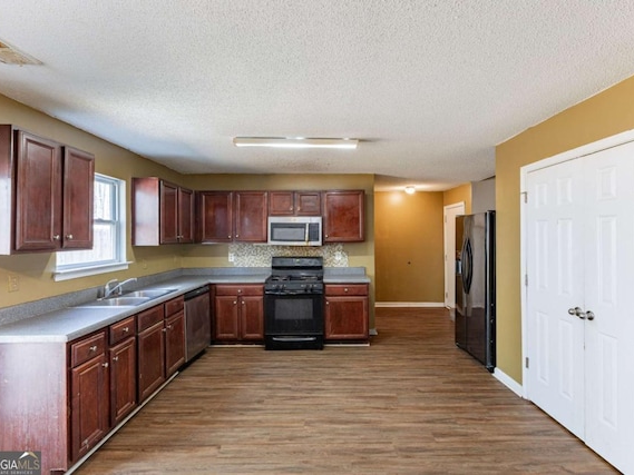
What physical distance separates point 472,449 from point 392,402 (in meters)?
0.83

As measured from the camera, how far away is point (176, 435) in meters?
2.72

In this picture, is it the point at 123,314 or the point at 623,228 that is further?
the point at 123,314

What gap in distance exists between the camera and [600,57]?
1.90 m

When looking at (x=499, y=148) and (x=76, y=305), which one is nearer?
(x=76, y=305)

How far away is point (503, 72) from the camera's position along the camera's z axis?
208cm

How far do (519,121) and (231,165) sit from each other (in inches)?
130

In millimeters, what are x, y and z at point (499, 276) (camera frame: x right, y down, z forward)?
(1881, 401, 3679)

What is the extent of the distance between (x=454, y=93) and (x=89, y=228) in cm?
283

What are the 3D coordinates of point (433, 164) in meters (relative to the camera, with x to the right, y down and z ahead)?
(1.51, -0.95, 4.64)

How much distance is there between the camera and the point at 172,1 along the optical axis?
151 cm

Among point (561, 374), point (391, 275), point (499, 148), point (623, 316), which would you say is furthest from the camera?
point (391, 275)

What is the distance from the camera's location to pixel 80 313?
9.14ft

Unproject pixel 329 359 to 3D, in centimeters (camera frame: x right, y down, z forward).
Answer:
(15, 146, 433)

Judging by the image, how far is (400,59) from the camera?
76.8 inches

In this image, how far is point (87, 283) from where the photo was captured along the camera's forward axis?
3307mm

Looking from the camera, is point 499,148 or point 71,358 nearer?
point 71,358

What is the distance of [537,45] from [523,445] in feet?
8.34

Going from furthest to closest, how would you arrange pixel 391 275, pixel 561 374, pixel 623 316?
pixel 391 275 → pixel 561 374 → pixel 623 316

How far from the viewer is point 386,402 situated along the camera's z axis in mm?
3184

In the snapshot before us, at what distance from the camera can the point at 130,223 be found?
4093mm

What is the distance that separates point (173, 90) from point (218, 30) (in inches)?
32.9

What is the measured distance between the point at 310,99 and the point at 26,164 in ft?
5.91
